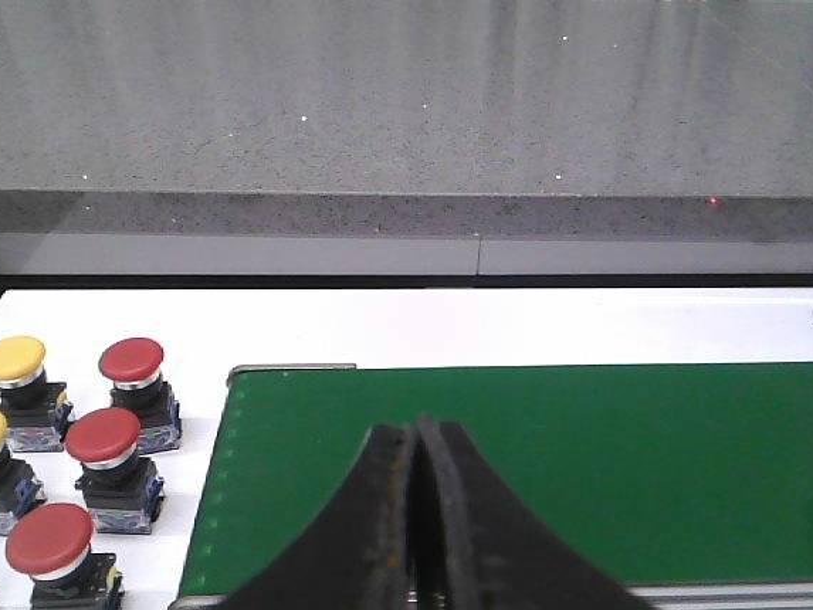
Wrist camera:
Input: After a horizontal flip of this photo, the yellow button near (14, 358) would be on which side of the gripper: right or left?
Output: Right
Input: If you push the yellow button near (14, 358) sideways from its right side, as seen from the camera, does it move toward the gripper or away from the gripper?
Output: Away from the gripper
